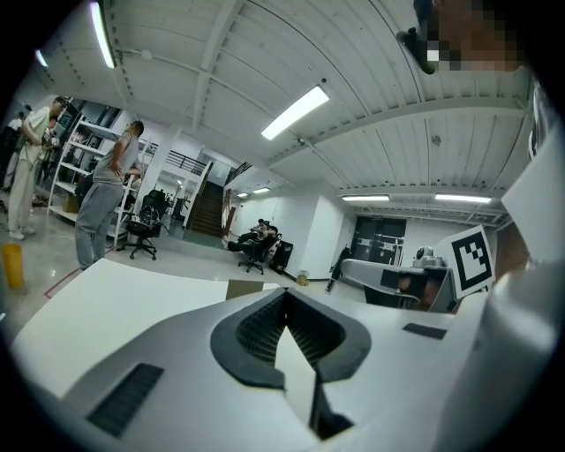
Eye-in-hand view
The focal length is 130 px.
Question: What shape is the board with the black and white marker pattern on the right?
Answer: Roughly square

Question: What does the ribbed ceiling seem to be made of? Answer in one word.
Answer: Metal

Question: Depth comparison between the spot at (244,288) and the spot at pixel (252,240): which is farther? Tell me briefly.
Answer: Looks like the spot at pixel (252,240).

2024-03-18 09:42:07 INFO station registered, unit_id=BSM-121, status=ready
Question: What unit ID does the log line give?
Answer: The unit ID in the log line is BSM-121.

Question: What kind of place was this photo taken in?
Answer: An indoor workshop or lab space

